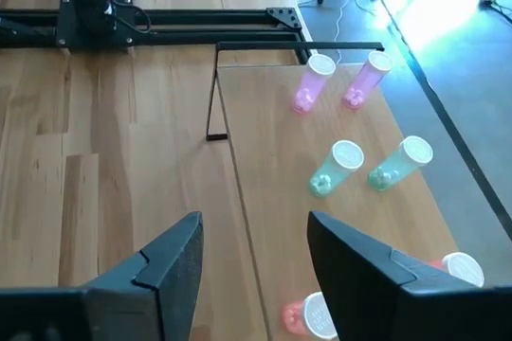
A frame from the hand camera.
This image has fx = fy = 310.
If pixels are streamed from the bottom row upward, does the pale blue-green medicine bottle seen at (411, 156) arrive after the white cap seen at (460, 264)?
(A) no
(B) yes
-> B
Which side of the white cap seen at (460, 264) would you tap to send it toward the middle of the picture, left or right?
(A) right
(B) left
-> A
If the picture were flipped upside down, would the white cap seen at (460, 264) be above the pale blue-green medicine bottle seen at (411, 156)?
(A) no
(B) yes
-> B
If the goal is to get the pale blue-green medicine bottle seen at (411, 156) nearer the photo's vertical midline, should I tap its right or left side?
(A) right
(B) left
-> A
